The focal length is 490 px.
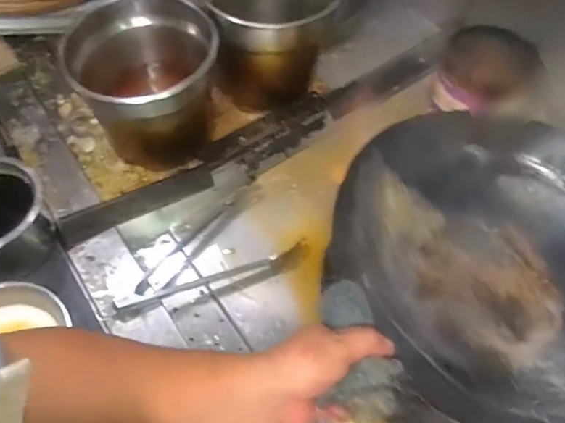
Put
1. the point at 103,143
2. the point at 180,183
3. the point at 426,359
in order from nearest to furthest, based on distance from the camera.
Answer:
the point at 426,359 < the point at 180,183 < the point at 103,143

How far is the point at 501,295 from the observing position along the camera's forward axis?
70.3 centimetres

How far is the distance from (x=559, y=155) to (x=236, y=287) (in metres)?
0.500

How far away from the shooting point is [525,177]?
747mm

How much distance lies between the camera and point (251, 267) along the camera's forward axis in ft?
2.430

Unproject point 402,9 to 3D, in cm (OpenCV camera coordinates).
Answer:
(33.2, -56.4, 138.4)

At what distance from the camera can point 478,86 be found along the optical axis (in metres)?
0.917

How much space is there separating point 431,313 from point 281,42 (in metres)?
0.466

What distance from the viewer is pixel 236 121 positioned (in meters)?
0.922

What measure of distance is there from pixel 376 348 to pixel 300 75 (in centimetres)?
58.9

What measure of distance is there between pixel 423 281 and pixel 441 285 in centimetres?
2.7

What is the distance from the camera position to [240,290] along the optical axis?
29.65 inches

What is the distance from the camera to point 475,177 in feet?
2.369

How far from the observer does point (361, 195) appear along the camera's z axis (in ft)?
2.179

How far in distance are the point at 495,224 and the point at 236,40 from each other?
1.597ft

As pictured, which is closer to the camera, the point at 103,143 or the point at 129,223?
the point at 129,223

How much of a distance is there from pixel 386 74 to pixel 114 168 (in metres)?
0.550

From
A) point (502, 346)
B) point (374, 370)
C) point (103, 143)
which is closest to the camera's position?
point (374, 370)

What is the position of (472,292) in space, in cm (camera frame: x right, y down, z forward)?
(25.6, 10.9, 69.6)

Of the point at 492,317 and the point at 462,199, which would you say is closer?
the point at 492,317

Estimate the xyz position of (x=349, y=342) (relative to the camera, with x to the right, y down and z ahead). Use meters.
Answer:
(0.057, 0.114, 0.443)

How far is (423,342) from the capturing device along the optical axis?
60.7 cm
